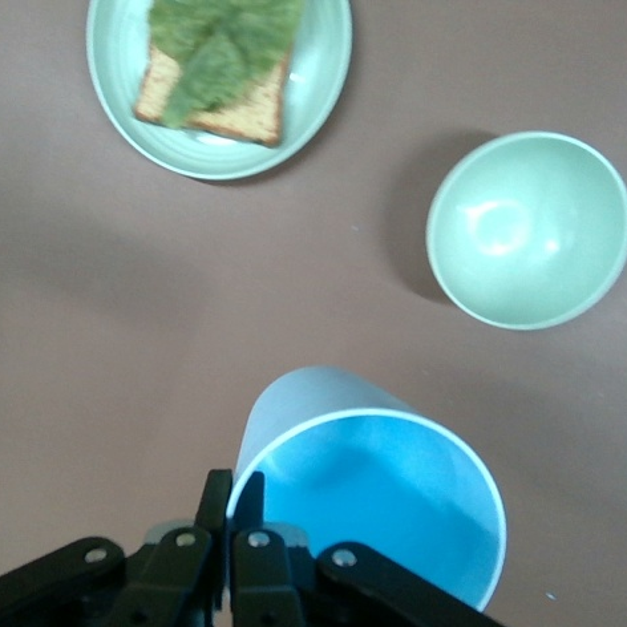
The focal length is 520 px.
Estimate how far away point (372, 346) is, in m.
0.438
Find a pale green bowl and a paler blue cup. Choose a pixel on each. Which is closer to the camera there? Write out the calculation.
Pale green bowl: at (530, 233), depth ≈ 39.5 cm
Paler blue cup: at (359, 468), depth ≈ 22.1 cm
Comparison: 22.1 < 39.5
Closer: paler blue cup
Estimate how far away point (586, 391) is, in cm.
42.4
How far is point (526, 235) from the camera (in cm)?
39.6
